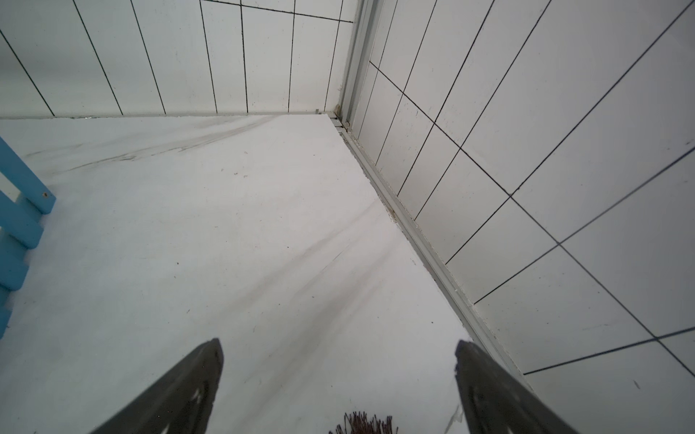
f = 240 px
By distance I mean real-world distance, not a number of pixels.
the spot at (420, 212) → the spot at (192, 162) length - 0.337 metres
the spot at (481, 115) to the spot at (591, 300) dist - 0.196 metres
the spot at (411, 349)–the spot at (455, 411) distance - 0.052 metres
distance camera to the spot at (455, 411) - 0.201 metres
